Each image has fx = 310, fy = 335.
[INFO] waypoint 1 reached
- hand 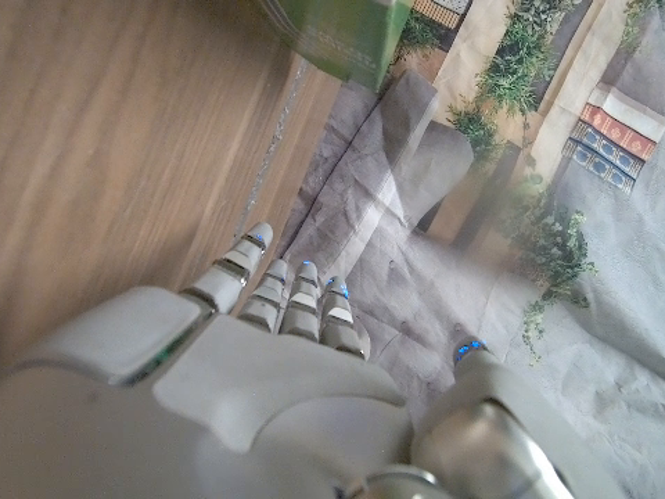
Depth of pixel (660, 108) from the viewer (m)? The camera is 0.555 meters from pixel (660, 108).
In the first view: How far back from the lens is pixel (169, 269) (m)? 0.181 meters from the camera.
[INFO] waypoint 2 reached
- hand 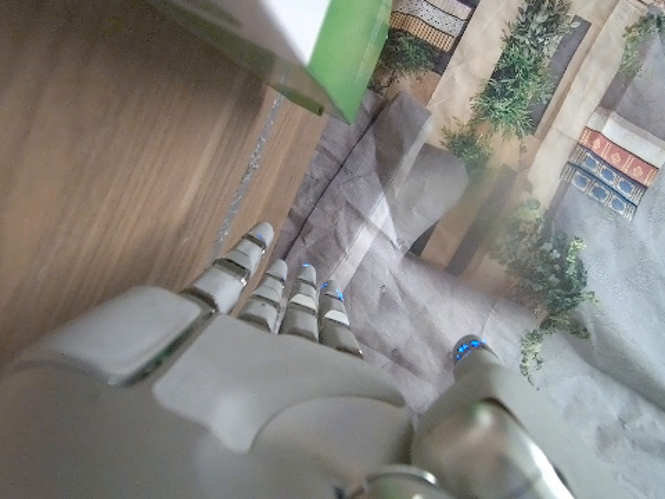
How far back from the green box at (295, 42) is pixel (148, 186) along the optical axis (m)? 0.089 meters behind.
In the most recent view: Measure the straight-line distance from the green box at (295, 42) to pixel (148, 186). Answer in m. 0.122 meters
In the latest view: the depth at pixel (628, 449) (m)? The depth is 0.524 meters.
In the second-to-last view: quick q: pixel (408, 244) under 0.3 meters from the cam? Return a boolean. False
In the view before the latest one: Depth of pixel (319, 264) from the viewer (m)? 0.539 meters or so.
